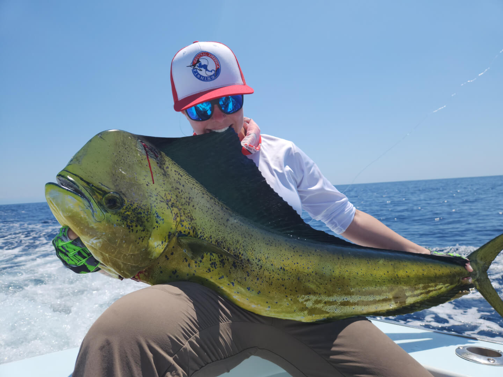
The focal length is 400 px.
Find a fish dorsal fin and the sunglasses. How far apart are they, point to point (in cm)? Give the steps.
Fish dorsal fin: pixel (236, 183), depth ≈ 89.6 cm
Sunglasses: pixel (208, 107), depth ≈ 100.9 cm
Gap in the image plane ≈ 20.4 cm
Depth gap = 100.9 - 89.6 = 11.3 cm
Distance = √(gap in the image plane² + depth gap²) = √(20.4² + 11.3²) = 23.3 cm
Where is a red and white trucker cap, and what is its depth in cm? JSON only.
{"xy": [205, 74], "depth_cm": 98.1}
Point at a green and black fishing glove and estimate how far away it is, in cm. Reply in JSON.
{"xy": [74, 253], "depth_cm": 75.2}
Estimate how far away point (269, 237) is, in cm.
87.5
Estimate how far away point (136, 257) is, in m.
0.752
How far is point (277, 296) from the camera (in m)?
0.836
